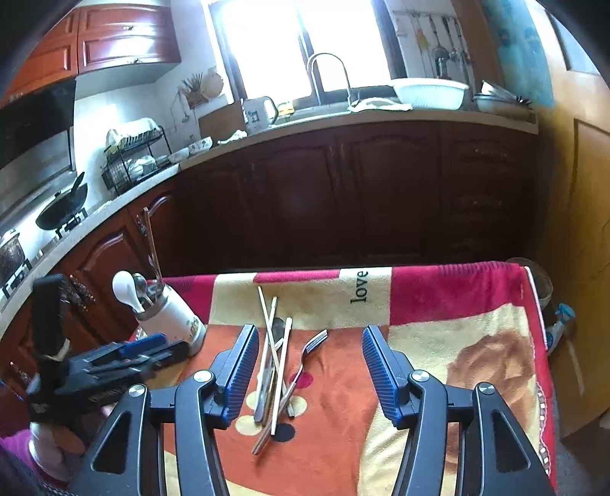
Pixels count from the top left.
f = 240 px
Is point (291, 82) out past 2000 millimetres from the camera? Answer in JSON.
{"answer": false}
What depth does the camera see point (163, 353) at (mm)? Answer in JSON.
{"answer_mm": 170}
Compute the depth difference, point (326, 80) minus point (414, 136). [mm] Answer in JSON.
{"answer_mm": 383}
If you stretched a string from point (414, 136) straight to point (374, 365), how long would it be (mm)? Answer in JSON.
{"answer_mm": 908}
